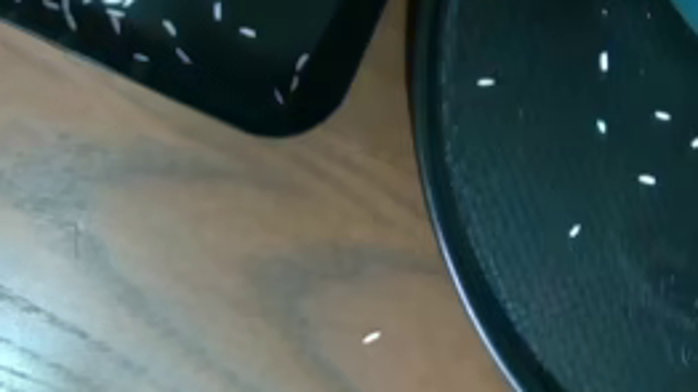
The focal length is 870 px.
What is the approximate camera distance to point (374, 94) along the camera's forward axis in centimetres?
32.1

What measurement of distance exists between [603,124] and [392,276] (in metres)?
0.10

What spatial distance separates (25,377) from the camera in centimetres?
30.3

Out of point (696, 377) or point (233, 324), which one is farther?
point (696, 377)

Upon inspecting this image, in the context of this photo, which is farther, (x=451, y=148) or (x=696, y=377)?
(x=696, y=377)

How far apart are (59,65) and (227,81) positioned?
59 mm

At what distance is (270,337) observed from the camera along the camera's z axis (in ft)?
1.05

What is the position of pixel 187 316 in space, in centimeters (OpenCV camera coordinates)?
(-5.8, 4.3, 31.3)

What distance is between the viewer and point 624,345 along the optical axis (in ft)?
1.14

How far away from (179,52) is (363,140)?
7.4cm

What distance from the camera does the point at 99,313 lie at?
1.005 ft

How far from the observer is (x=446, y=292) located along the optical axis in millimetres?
333

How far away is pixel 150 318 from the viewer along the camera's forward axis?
0.31 m

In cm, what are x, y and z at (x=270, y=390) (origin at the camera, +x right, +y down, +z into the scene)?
(-2.9, 7.0, 32.2)

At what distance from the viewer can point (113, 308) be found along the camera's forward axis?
1.008 feet

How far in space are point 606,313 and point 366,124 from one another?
11.9 centimetres

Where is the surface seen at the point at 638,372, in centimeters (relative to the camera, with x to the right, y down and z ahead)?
(11.1, 6.7, 34.9)

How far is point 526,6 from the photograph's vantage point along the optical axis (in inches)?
12.87

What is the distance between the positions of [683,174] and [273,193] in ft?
0.53

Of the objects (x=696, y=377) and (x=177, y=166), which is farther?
(x=696, y=377)

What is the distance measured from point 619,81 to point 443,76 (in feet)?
0.23
